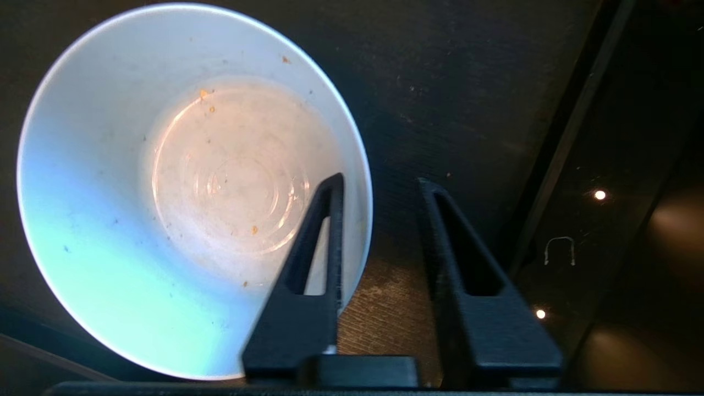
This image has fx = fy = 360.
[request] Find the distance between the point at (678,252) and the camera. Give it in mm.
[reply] approximately 145 mm
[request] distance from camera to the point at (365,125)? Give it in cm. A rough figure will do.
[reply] approximately 16 cm
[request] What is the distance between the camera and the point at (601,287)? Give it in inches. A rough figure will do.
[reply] approximately 6 in
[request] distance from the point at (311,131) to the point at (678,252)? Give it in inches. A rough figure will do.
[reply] approximately 6 in
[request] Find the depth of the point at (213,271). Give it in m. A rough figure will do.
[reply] approximately 0.16 m
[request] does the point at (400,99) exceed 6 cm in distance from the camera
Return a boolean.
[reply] true
